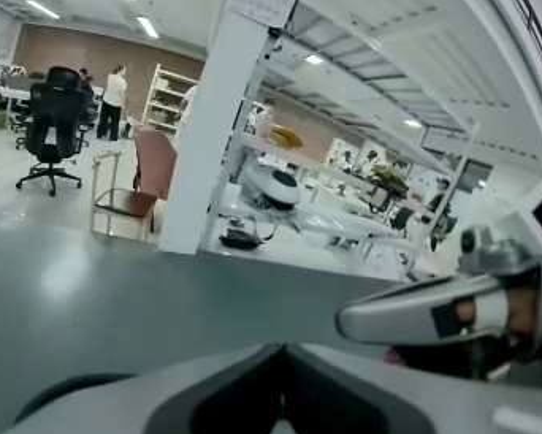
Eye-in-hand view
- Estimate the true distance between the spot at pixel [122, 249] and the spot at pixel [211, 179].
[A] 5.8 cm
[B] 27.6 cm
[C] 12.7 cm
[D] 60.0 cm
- [D] 60.0 cm
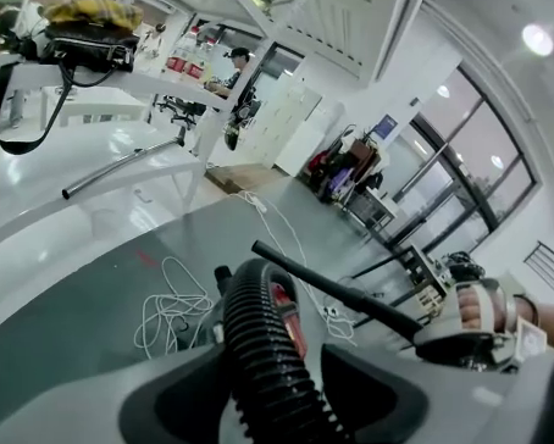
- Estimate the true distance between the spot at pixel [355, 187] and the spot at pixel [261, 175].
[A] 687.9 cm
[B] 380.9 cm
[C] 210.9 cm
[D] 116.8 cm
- [C] 210.9 cm
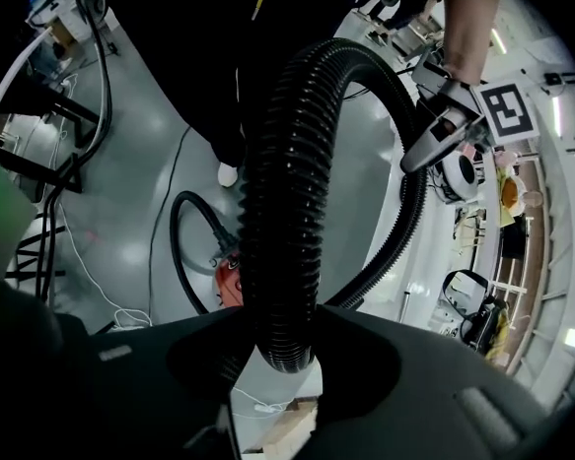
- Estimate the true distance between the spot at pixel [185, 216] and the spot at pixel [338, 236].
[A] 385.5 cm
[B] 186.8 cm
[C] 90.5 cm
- [C] 90.5 cm
